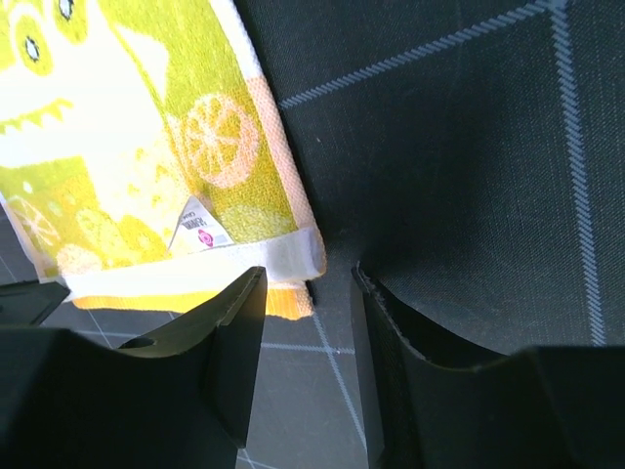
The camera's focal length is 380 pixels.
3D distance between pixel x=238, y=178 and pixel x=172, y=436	10.5 centimetres
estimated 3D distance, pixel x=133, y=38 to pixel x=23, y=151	13.0 centimetres
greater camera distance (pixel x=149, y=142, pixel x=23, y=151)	pixel x=23, y=151
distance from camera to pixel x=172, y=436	6.2 centimetres
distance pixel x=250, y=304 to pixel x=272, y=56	8.3 centimetres
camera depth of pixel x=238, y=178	15.1 centimetres
